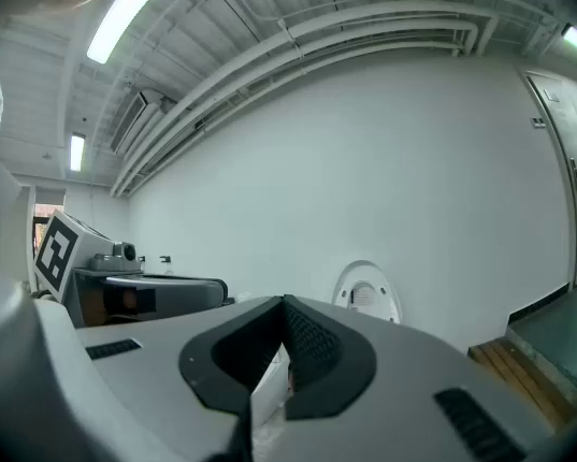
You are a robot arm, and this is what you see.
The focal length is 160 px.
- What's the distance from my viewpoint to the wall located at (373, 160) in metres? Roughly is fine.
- The wall located at (373, 160) sits about 0.98m away.
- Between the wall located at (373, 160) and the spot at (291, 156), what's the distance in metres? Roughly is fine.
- Somewhere around 0.62m.
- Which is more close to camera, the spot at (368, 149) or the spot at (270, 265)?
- The spot at (368, 149) is closest.
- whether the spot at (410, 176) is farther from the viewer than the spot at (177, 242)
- no
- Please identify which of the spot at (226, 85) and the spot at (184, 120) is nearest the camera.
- Closer: the spot at (226, 85)
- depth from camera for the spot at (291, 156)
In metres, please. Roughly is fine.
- About 1.22m from the camera.
